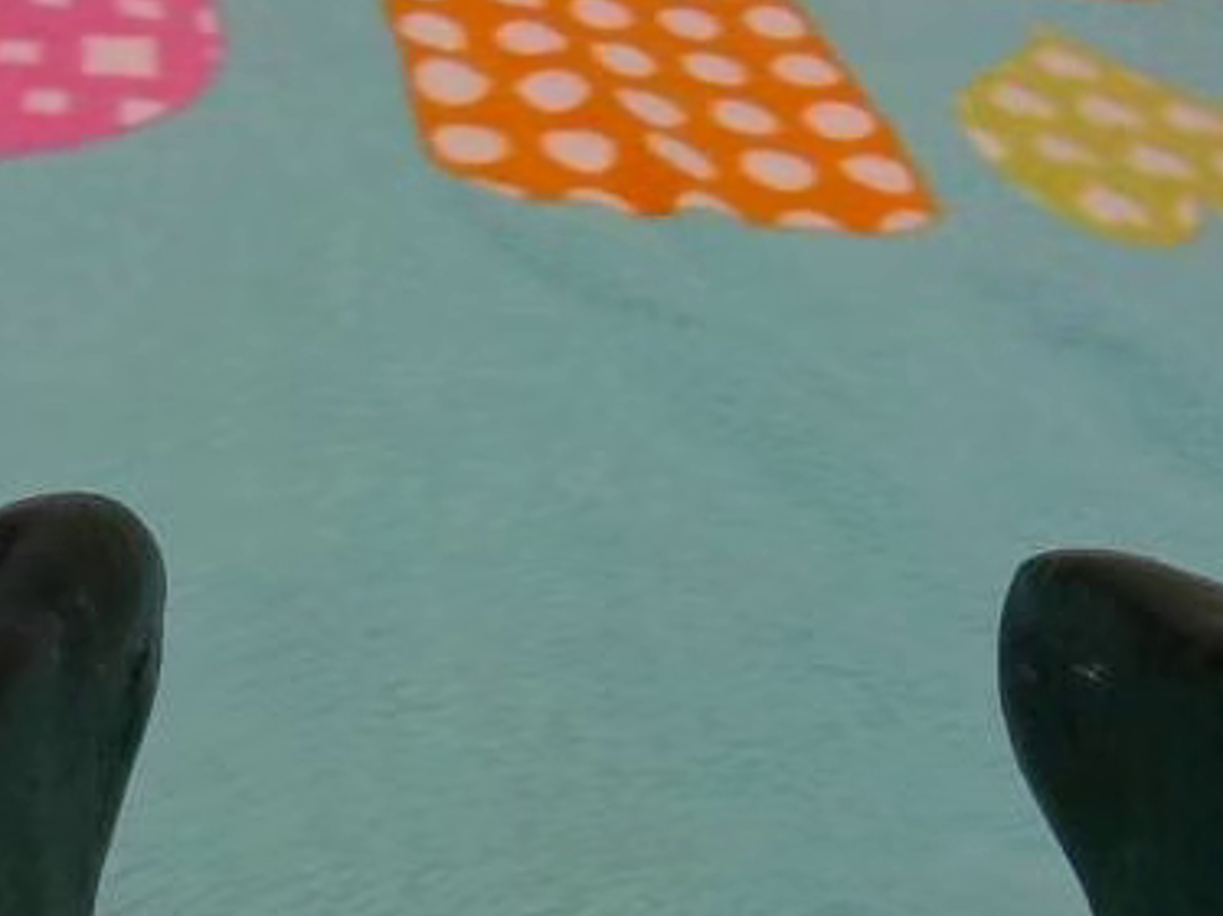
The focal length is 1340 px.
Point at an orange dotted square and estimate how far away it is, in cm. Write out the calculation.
Pixel: (642, 96)
Opposite edges: (404, 65), (885, 119)
Size in the image = √((885 − 404)² + (119 − 65)²) = 484 px
Actual size ≈ 13.8 cm
Distance from the camera = focal length × actual size ÷ size in the image = 1340 × 13.8 ÷ 484 = 38.2 cm
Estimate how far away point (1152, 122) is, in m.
0.41
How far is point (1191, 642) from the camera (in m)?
0.08
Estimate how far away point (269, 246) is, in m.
0.28
